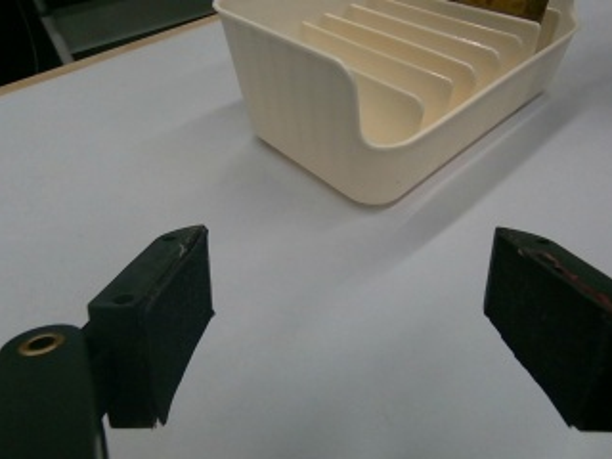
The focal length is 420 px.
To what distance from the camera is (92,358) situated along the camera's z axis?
0.221 ft

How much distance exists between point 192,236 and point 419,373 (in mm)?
128

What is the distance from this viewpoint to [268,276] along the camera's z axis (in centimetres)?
21.9

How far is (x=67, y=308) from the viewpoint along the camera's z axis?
212mm

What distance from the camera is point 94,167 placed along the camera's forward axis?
0.963ft

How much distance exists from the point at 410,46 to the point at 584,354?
234 millimetres

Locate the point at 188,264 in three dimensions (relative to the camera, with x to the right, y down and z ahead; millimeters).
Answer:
(-24, 7, 86)

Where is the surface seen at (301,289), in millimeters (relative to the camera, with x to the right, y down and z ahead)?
(-2, 31, 211)

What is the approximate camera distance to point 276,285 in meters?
0.214

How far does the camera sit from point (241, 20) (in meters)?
0.222

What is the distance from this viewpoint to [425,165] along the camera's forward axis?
0.241 m

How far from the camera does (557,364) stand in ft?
0.257

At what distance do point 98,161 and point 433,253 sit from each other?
0.238 meters

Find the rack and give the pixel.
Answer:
[402, 87]

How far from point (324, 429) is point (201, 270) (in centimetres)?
10.4

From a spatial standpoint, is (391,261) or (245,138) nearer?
(391,261)

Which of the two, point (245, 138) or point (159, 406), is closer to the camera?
point (159, 406)

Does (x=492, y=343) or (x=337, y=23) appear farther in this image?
(x=337, y=23)
